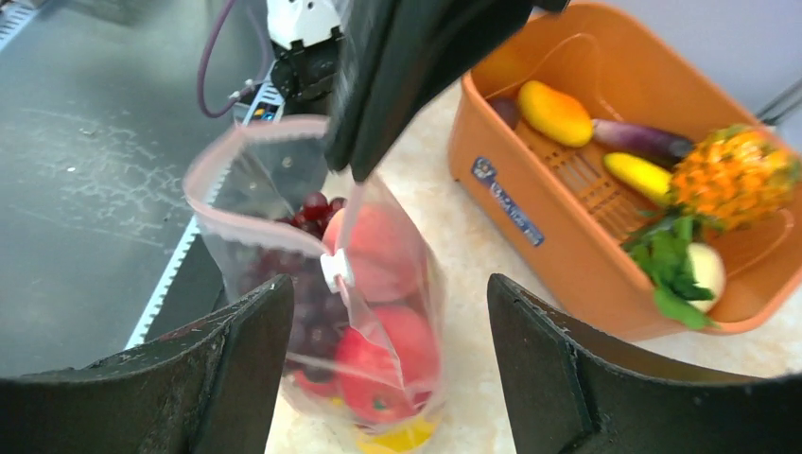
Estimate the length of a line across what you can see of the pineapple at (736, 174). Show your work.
True size ≈ 9.7 cm
Opposite edges: (715, 224), (756, 129)
Size in pixels = √((756 - 715)² + (224 - 129)²) = 103 px
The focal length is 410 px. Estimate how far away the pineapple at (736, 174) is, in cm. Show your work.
Depth = focal length · true size / size in pixels = 410 · 9.7 / 103 = 38.6 cm
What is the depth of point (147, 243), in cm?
46.3
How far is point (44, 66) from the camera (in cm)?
54.8
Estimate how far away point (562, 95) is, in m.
0.567
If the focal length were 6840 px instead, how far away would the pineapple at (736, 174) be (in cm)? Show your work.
Depth = focal length · true size / size in pixels = 6840 · 9.7 / 103 = 644.2 cm
